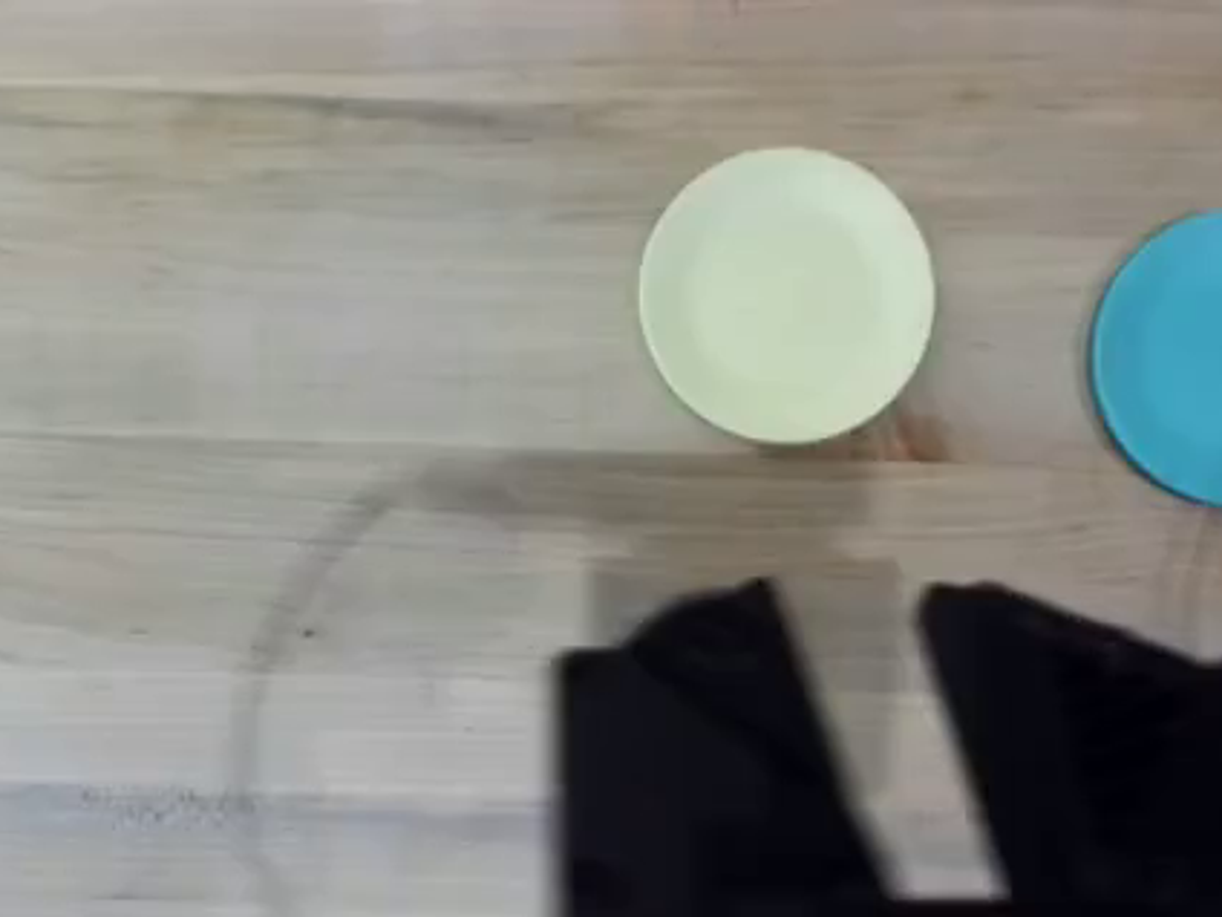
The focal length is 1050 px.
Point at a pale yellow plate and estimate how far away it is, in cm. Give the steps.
Pixel: (788, 263)
Edge pixels: (641, 297), (935, 297)
Size in pixels = 935 - 641 = 294 px
Real size ≈ 11.6 cm
Distance = focal length · real size / size in pixels = 1050 · 11.6 / 294 = 41.4 cm
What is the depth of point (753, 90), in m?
0.418
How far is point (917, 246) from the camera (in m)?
0.415
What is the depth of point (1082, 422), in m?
0.415
